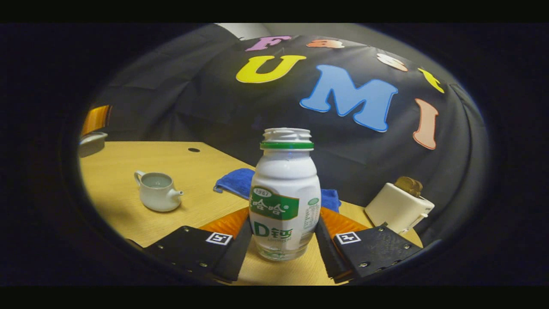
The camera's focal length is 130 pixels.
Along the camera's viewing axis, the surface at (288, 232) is 9 centimetres out.
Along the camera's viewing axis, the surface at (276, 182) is 9 centimetres out.
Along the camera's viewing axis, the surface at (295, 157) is 9 centimetres out.
